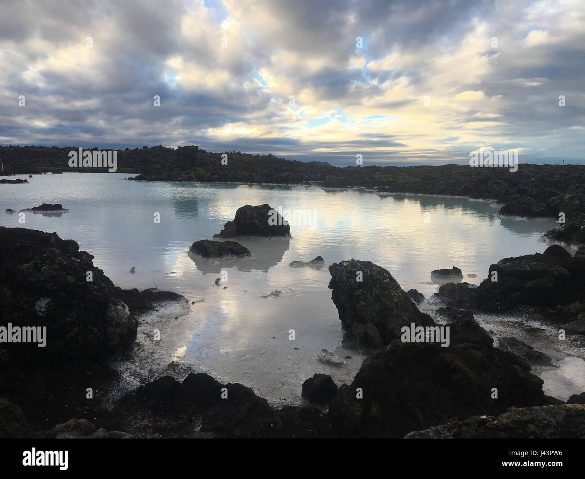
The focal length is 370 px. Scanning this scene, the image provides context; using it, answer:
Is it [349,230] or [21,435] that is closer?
[21,435]

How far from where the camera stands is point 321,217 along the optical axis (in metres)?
46.1

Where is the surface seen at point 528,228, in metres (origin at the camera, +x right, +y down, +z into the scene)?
(26.41, -1.26, 41.66)

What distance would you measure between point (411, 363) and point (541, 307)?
9703 millimetres

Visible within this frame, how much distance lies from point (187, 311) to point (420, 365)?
30.1ft

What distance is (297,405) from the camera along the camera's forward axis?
8500 millimetres

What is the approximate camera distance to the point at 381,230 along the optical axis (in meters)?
36.4

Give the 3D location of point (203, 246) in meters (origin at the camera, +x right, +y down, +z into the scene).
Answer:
(-5.51, 0.45, 23.08)

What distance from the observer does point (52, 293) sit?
9.34 meters

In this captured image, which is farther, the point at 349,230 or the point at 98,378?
the point at 349,230

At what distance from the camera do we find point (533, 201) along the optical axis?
5134cm

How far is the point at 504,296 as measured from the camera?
50.1 feet

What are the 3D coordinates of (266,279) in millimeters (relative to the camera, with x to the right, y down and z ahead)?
(-1322, 2046, 19016)

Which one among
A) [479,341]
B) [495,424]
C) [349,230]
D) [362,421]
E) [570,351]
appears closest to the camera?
[495,424]

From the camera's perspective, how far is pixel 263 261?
23250mm

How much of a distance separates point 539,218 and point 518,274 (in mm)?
40335

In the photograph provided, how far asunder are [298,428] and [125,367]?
17.6 ft

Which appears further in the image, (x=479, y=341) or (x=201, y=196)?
(x=201, y=196)

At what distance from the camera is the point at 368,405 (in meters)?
7.29

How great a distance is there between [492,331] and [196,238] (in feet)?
74.1

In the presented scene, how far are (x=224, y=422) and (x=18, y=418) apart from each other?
11.5 feet

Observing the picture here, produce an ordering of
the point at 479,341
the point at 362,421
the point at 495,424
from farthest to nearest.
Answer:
the point at 479,341 → the point at 362,421 → the point at 495,424

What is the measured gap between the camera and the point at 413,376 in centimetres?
782
